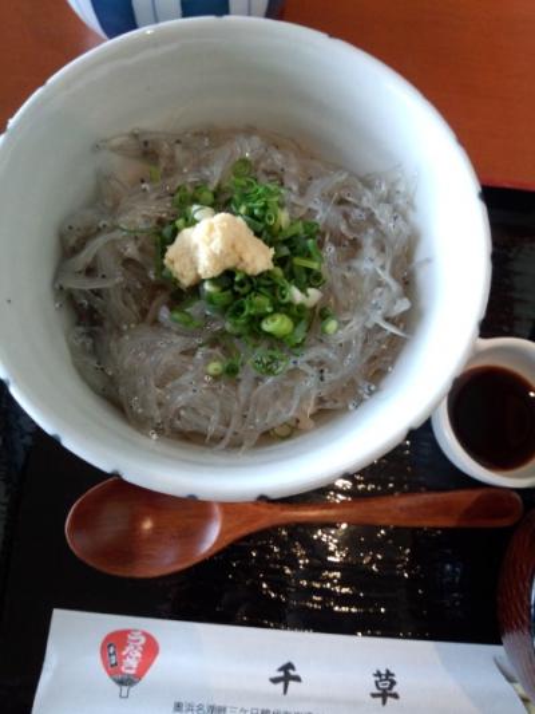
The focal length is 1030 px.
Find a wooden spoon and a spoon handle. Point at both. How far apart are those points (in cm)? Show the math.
Wooden spoon: pixel (210, 527), depth ≈ 40.5 cm
Spoon handle: pixel (413, 509), depth ≈ 40.9 cm
Difference in the image plane ≈ 8.0 cm
Depth difference = 40.9 − 40.5 = 0.4 cm
Total distance = √(difference in the image plane² + depth difference²) = √(8.0² + 0.4²) = 8.0 cm
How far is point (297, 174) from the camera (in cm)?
40.1
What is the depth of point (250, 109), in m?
0.400
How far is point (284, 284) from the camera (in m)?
0.370
